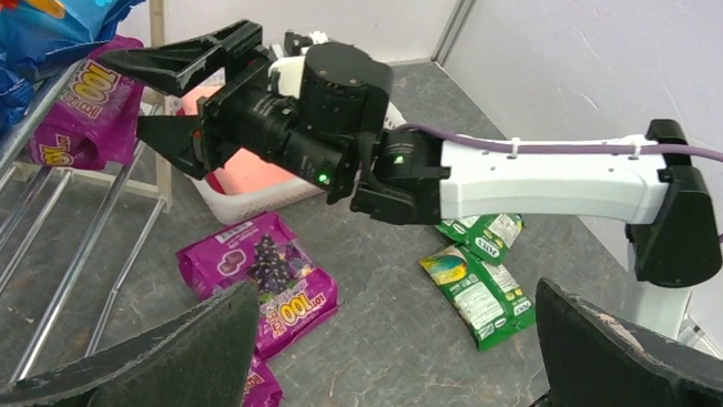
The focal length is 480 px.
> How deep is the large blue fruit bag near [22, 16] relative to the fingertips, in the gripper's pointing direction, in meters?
0.175 m
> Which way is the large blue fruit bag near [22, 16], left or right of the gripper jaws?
left
